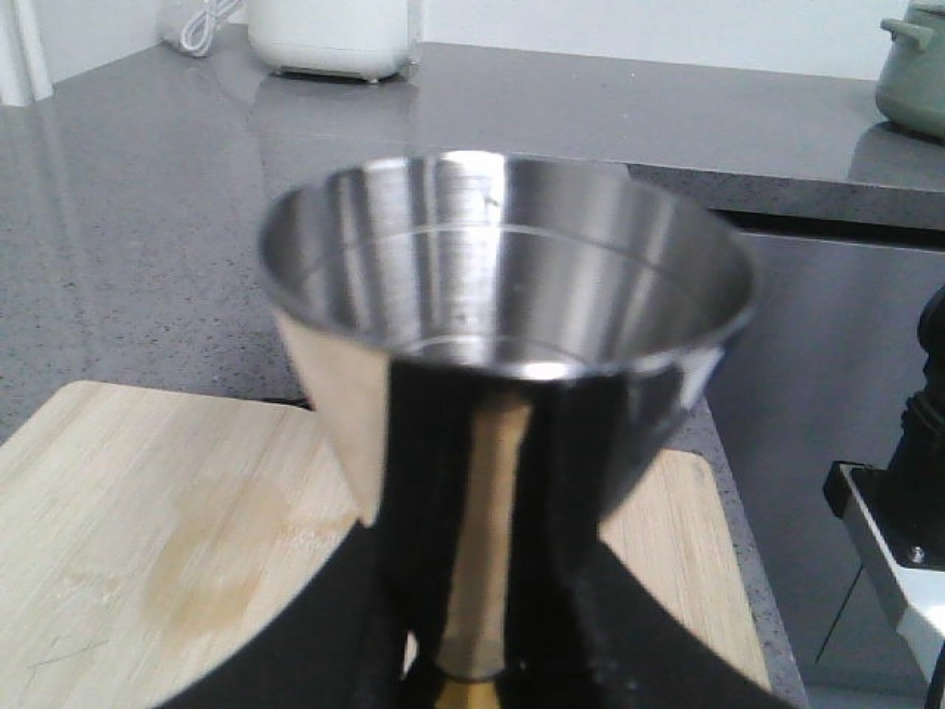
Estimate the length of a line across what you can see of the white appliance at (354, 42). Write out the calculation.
Physical size ≈ 22.5 cm
Opposite edges: (248, 42), (420, 42)
Apparent size = 420 - 248 = 172 px
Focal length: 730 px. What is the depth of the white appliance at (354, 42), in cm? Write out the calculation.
Distance from the camera = focal length * physical size / apparent size = 730 * 22.5 / 172 = 95.5 cm
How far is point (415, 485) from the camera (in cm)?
6.4
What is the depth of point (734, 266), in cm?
9.1
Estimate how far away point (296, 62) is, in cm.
93.4
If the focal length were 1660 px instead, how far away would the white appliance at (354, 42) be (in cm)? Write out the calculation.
Distance from the camera = focal length * physical size / apparent size = 1660 * 22.5 / 172 = 217.2 cm
